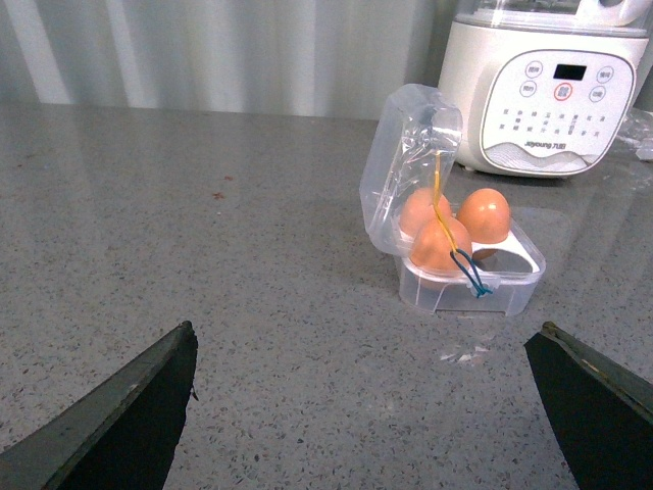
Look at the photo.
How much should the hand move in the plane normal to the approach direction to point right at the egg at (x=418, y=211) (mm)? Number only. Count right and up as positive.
(53, -44)
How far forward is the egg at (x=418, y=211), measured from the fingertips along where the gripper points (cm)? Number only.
17.2
